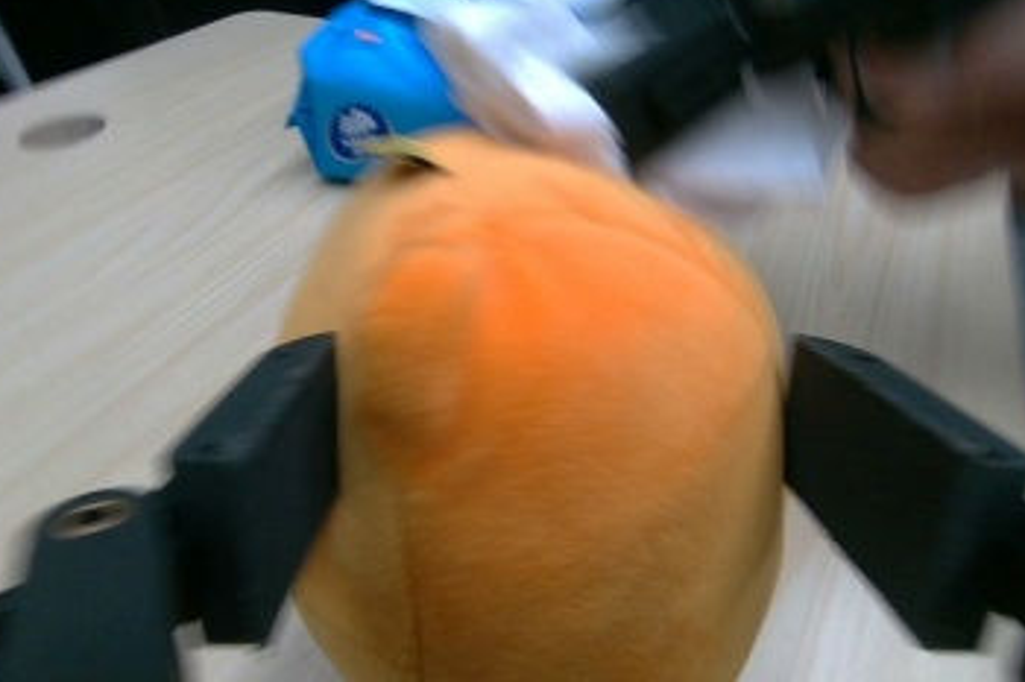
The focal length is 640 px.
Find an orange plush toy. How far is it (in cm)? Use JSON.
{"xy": [546, 548], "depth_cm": 8.2}
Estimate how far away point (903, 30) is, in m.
0.118
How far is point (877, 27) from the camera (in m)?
0.118
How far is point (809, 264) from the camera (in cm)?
27.8
